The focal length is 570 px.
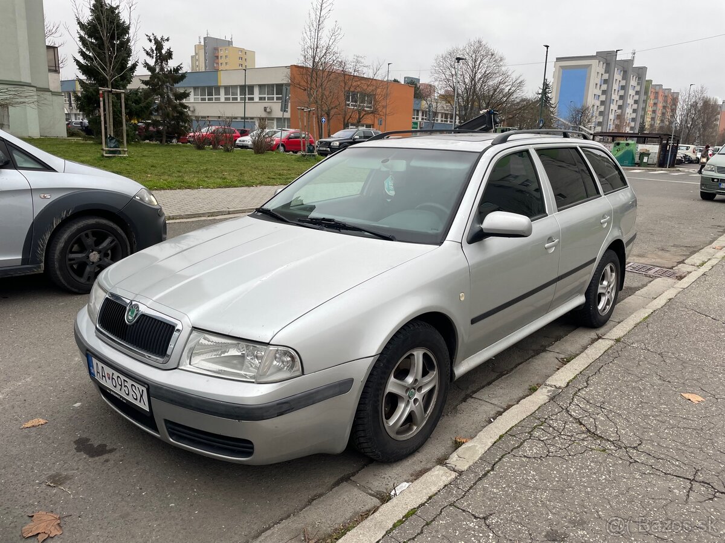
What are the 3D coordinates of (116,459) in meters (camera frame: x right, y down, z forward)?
(-1.24, 0.95, 2.89)

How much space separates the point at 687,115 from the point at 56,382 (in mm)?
91961

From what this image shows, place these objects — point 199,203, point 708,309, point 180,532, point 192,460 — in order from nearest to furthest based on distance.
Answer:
point 180,532 < point 192,460 < point 708,309 < point 199,203

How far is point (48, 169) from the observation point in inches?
209

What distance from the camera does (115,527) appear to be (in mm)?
2422

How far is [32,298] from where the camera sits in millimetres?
5406

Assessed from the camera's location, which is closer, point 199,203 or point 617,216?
point 617,216

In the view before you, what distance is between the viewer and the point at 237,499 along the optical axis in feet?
8.68

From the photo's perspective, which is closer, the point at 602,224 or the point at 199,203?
the point at 602,224

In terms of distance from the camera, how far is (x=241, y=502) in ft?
8.61

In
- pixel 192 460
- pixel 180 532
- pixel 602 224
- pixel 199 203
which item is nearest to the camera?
pixel 180 532

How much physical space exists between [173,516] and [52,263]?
3.61m

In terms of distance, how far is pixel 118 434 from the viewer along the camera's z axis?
3115 millimetres

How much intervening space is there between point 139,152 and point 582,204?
2406 cm

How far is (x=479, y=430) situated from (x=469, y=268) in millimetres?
943

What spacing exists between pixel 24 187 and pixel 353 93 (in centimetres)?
5411

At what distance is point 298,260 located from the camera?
9.69 feet

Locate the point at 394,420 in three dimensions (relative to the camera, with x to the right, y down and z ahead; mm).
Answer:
(157, 740, 2844)

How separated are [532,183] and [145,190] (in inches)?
158

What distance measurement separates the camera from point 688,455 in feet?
10.0

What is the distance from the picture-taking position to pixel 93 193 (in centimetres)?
541

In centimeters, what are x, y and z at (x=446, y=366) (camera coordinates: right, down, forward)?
(45, 51, 309)
